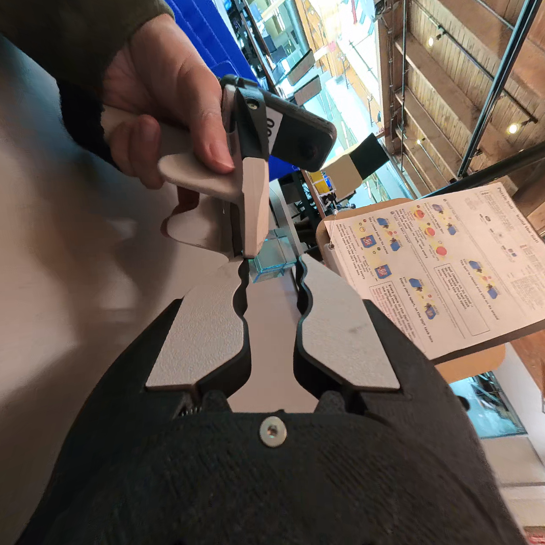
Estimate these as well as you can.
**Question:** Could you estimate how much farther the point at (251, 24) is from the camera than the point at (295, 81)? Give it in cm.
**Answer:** about 68.5 cm

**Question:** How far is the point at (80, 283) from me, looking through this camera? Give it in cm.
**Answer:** about 13.6 cm

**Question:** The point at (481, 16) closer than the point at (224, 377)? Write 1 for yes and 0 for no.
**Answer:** 0

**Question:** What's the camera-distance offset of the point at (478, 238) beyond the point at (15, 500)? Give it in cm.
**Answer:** about 36.2 cm

